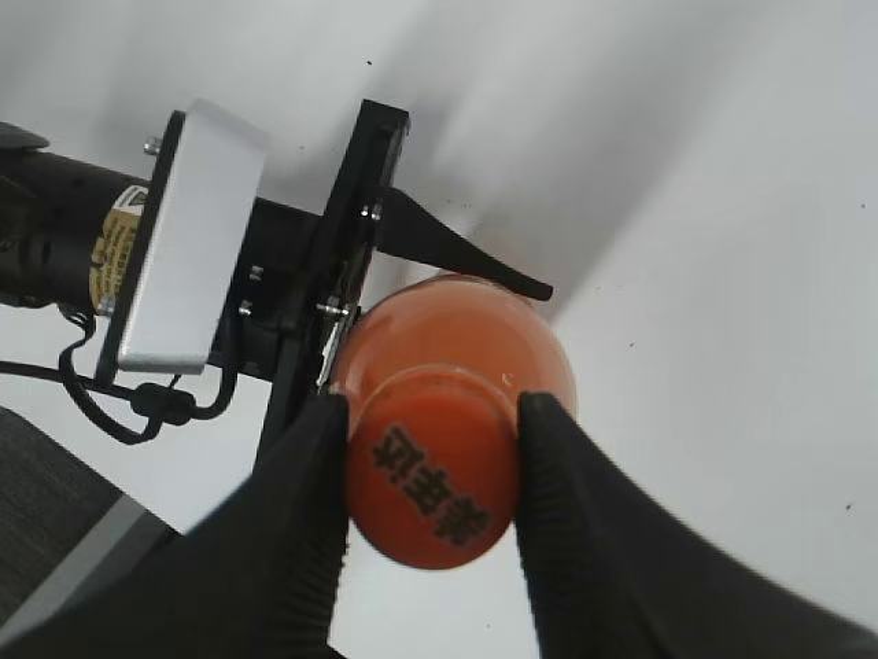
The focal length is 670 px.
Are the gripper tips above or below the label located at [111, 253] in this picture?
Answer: Below.
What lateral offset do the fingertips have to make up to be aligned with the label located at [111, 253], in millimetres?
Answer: left by 111
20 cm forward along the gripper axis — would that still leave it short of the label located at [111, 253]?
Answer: No.
